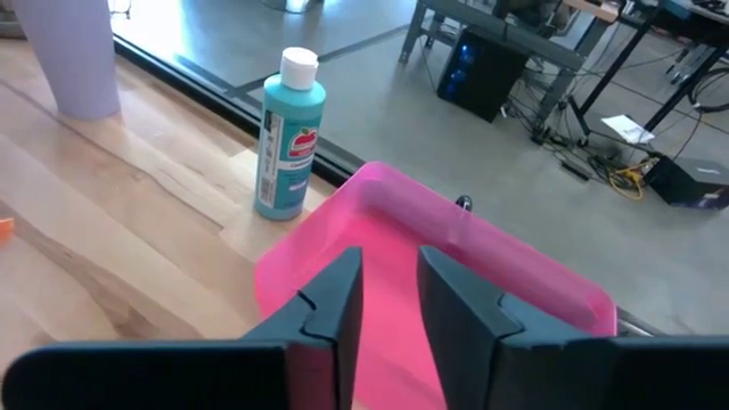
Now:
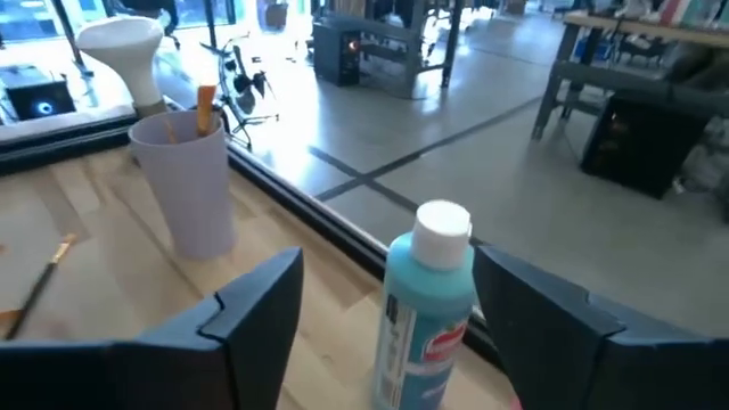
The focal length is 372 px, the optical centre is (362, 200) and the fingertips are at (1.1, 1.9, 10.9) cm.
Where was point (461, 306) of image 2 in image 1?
[313, 114]
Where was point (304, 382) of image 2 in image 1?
[203, 201]
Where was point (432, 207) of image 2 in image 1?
[292, 50]
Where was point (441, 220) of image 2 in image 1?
[300, 57]
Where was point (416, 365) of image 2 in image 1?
[285, 161]
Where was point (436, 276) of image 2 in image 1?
[297, 93]
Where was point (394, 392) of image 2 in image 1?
[271, 188]
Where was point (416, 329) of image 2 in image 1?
[283, 132]
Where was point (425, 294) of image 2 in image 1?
[289, 105]
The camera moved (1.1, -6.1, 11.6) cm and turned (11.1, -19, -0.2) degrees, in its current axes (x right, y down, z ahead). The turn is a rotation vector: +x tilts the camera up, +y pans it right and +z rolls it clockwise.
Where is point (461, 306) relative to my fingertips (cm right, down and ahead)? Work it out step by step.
Same point in image 1: (313, 114)
Lens distortion: small
With the camera's turn undone = (313, 114) rotated by (-11.1, 19, 0.2) degrees = (438, 188)
Shift in y = 188 - 306 = -118 px
Pixels from centre = 188 - 200 = -12 px
Depth = (focal length * move down - pixels from centre * move ahead) / shift = (372 * (-6.1) - (-12) * 11.6) / (-118) = (-2269.2 - (-139.2)) / (-118) = -2130 / (-118) = 18.1 cm
Right of the camera = (x - centre x) * depth / focal length = (461 - 362) * 18.1 / 372 = 4.8 cm
Down from the camera = (y - centre y) * depth / focal length = (306 - 200) * 18.1 / 372 = 5.2 cm
Offset = (right, down, depth) - fingertips = (4.8, 5.2, 18.1) - (1.1, 1.9, 10.9) = (3.7, 3.3, 7.2) cm
Would closing now pinch that exact spot? no
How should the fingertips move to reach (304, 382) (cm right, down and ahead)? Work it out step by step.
Same point in image 1: (203, 201)
Lens distortion: small
With the camera's turn undone = (203, 201) rotated by (-11.1, 19, 0.2) degrees = (334, 271)
Shift in y = 271 - 382 = -111 px
Pixels from centre = 271 - 200 = 71 px
Depth = (focal length * move down - pixels from centre * move ahead) / shift = (372 * (-6.1) - 71 * 11.6) / (-111) = (-2269.2 - 823.6) / (-111) = -3092.8 / (-111) = 27.9 cm
Right of the camera = (x - centre x) * depth / focal length = (304 - 362) * 27.9 / 372 = -4.3 cm
Down from the camera = (y - centre y) * depth / focal length = (382 - 200) * 27.9 / 372 = 13.7 cm
Offset = (right, down, depth) - fingertips = (-4.3, 13.7, 27.9) - (1.1, 1.9, 10.9) = (-5.4, 11.8, 17.0) cm
Would closing now pinch that exact spot? no
